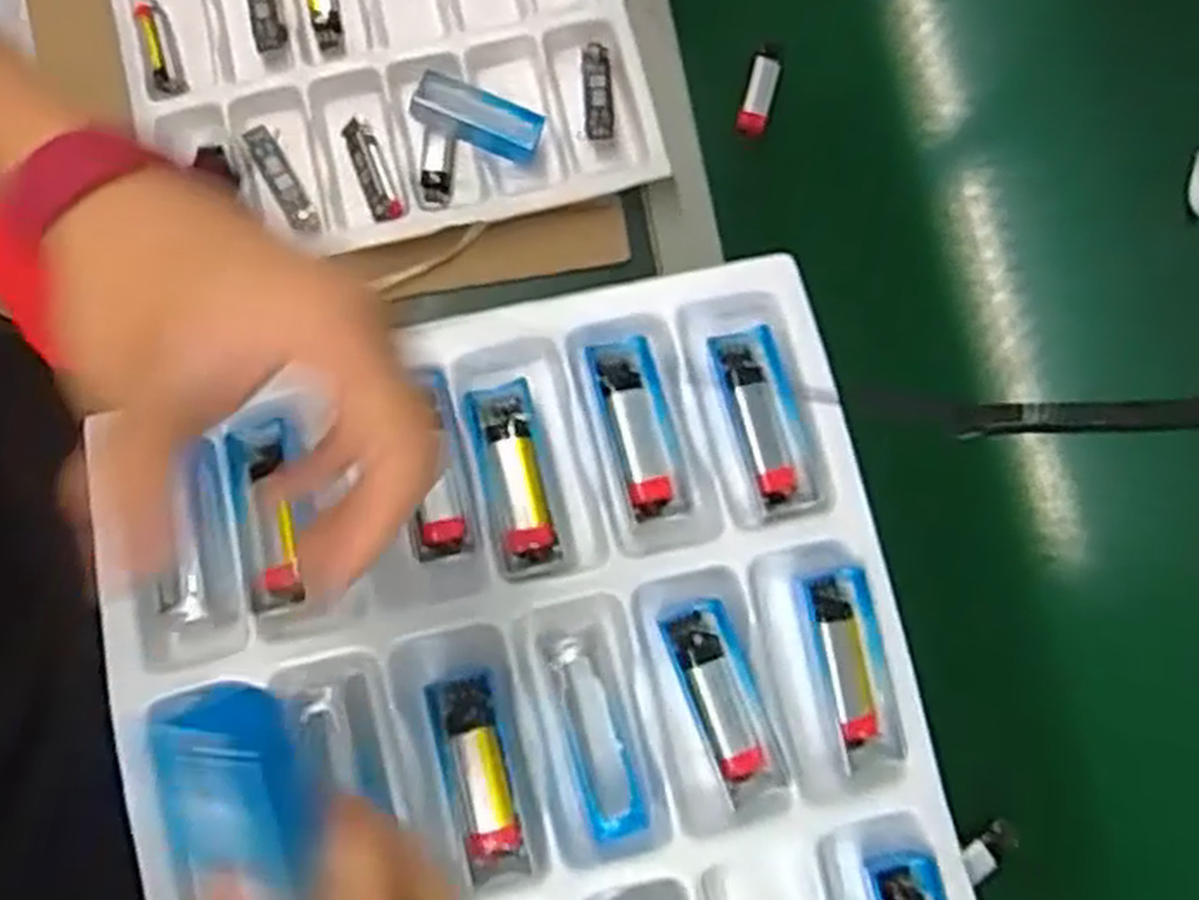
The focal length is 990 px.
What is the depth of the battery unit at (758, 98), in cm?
63.5
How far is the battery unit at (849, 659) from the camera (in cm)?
41.7
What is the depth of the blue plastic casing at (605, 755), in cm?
39.5
